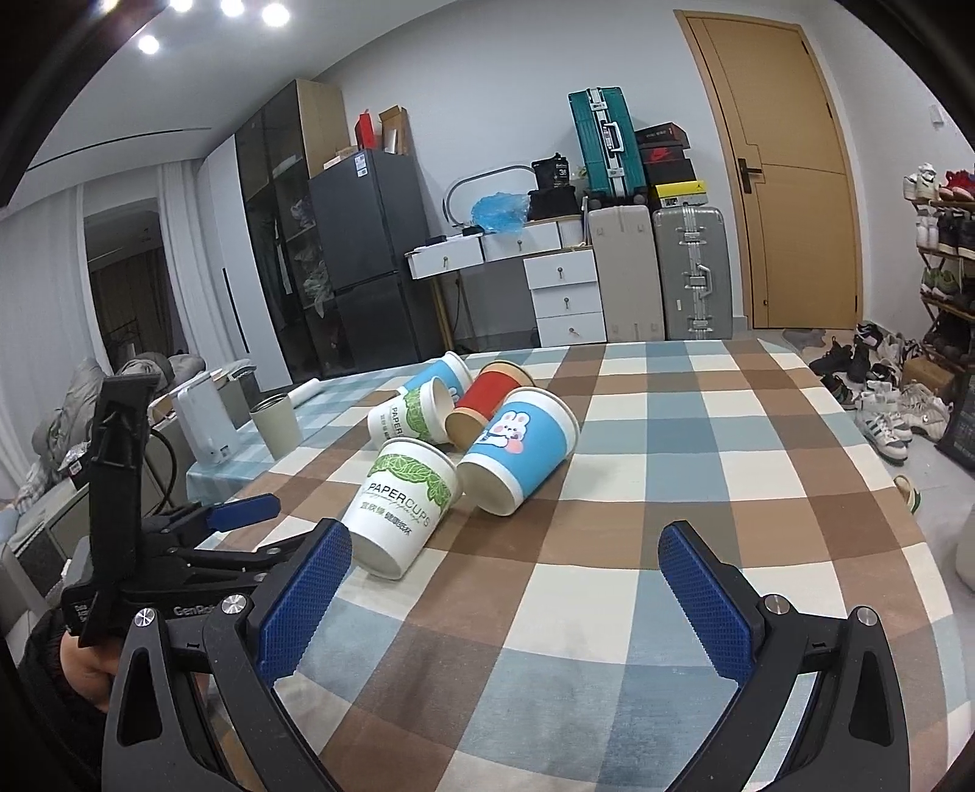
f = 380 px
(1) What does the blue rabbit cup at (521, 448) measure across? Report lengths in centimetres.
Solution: 6.0 centimetres, roughly.
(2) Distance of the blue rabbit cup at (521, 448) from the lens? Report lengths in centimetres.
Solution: About 26.2 centimetres.
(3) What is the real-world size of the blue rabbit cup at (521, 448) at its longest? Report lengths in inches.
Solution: 4.1 inches, roughly.
